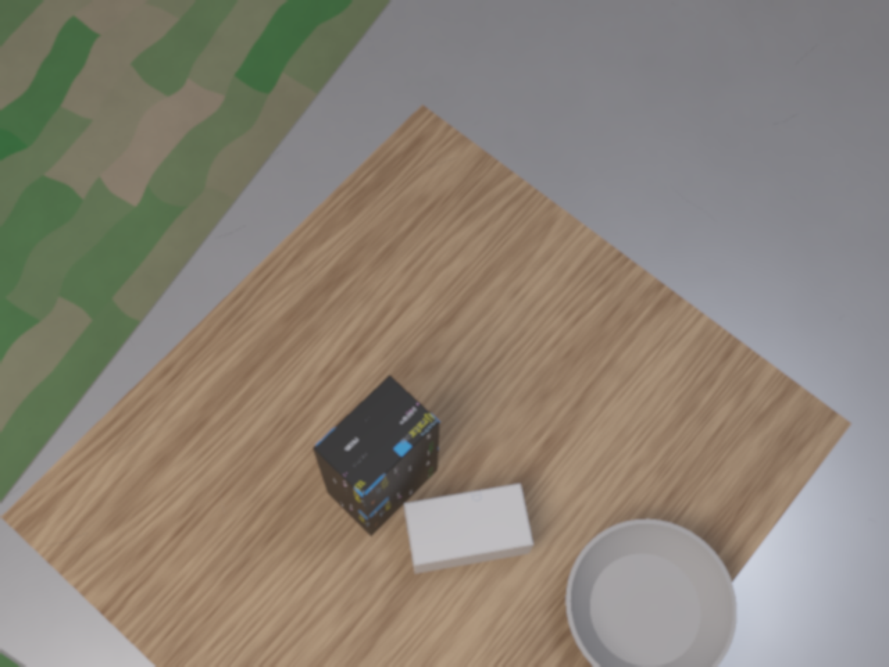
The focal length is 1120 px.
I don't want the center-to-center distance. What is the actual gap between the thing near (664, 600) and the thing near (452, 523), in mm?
about 24 mm
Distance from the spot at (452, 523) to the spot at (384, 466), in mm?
about 78 mm
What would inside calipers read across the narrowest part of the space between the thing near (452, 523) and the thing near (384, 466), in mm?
about 4 mm
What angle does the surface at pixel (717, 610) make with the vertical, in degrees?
about 36 deg
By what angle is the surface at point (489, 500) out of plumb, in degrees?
about 90 deg
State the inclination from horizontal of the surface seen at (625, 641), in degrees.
about 0 deg
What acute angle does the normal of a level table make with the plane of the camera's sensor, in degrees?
about 68 deg
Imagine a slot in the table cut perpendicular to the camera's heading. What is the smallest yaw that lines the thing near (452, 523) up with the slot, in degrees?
about 10 deg
